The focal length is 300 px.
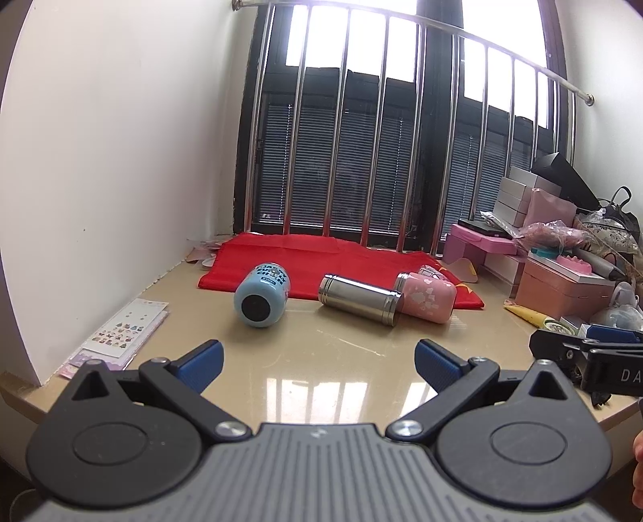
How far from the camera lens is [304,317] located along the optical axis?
538mm

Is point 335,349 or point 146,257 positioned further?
point 146,257

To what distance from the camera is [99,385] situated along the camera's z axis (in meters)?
0.07

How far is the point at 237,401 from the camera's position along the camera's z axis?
0.32 m

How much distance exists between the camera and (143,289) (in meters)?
0.56

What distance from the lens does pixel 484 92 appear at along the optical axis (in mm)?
844

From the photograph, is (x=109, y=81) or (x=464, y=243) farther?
(x=464, y=243)

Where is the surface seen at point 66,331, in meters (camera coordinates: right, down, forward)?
(-0.363, 0.089, 0.307)

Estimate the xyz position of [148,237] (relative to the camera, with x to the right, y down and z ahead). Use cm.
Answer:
(-36.5, -6.7, 56.1)

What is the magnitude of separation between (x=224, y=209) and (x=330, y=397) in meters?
0.89

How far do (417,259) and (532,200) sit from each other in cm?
43.6

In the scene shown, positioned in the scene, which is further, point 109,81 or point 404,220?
point 404,220

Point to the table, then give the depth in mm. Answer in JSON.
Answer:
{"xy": [322, 361], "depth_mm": 413}

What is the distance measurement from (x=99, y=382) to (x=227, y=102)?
109.8cm

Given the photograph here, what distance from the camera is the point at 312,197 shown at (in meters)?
1.04

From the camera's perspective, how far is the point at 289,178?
3.091ft

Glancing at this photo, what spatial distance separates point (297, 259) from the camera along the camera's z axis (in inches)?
29.31

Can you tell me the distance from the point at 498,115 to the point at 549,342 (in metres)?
1.17
